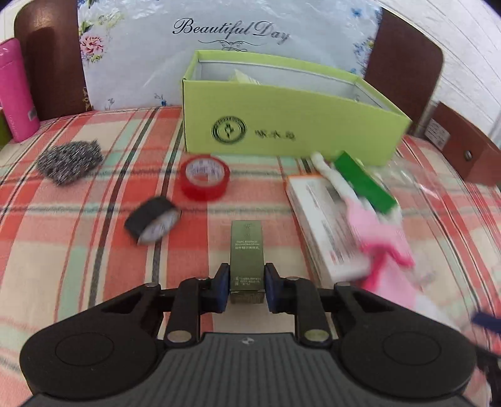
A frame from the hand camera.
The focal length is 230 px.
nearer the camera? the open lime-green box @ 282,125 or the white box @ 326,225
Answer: The white box
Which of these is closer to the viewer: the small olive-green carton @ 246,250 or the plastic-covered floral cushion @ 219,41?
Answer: The small olive-green carton
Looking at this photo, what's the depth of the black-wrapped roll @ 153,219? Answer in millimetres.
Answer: 163 mm
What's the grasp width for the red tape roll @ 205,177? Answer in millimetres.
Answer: 46 mm
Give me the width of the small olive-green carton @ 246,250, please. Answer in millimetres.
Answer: 21 mm
